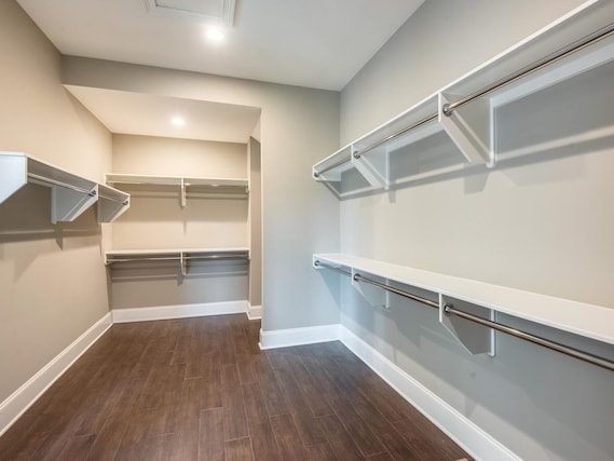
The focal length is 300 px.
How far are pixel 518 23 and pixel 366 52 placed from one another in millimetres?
1387

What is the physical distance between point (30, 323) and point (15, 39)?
195 centimetres

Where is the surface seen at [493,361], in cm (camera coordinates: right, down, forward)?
(94, 65, 149)

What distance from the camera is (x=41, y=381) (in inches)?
89.8

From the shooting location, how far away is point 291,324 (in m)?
3.18

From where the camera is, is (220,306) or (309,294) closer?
(309,294)

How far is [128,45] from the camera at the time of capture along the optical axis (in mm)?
2492

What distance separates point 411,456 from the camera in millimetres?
1631

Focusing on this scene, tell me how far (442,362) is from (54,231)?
312cm

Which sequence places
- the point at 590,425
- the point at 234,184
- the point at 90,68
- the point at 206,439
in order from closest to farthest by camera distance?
1. the point at 590,425
2. the point at 206,439
3. the point at 90,68
4. the point at 234,184

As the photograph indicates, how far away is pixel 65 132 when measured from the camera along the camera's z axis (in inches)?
106

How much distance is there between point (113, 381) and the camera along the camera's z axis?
8.12 ft

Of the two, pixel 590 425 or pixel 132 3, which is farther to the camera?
pixel 132 3

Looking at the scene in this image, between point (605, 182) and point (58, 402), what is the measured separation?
11.1 ft

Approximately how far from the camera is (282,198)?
3.14 m

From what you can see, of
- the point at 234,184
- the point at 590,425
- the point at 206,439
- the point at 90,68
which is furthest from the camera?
the point at 234,184

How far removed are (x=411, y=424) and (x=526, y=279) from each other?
118 cm

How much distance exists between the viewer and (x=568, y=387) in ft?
3.87

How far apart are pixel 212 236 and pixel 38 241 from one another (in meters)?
2.14

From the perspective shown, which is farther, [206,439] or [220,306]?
[220,306]

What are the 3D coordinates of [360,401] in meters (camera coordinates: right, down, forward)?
(0.39, 1.23, 2.16)

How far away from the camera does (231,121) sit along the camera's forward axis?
3476 millimetres

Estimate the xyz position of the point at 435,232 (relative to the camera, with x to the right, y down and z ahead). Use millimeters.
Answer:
(818, 14, 1900)
